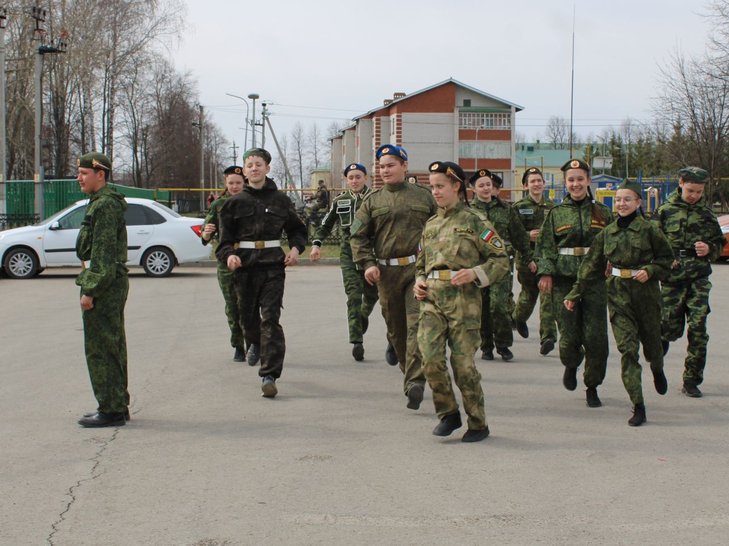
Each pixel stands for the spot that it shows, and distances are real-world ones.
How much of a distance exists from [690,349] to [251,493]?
13.8 ft

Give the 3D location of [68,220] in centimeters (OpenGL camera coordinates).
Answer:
(-624, 111, -1925)

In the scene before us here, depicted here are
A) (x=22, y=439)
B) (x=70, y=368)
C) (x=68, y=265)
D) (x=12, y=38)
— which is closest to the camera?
(x=22, y=439)

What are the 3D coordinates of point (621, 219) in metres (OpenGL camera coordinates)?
(1.90, 0.39, -6.77)

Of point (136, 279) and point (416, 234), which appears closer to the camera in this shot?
point (416, 234)

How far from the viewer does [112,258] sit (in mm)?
6316

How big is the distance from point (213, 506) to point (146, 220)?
1526cm

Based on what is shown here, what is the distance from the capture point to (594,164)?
57.6m

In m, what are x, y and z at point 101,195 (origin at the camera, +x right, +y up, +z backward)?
(-1.86, 0.55, -6.44)

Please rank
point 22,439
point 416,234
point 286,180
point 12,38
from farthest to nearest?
point 286,180 > point 12,38 > point 416,234 > point 22,439

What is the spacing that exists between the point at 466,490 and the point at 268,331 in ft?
9.68

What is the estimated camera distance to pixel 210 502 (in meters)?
4.72

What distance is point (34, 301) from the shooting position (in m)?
14.9

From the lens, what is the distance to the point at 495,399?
24.1 feet

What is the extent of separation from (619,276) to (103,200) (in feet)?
12.3

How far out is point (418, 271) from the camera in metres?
6.20

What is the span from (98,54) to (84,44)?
0.82m

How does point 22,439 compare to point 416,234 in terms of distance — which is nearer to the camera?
point 22,439

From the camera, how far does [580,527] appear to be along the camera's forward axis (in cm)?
432

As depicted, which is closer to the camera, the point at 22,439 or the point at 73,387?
the point at 22,439

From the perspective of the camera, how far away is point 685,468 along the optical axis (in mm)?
5306

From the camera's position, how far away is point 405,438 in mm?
6045

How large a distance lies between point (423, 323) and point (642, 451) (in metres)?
1.57
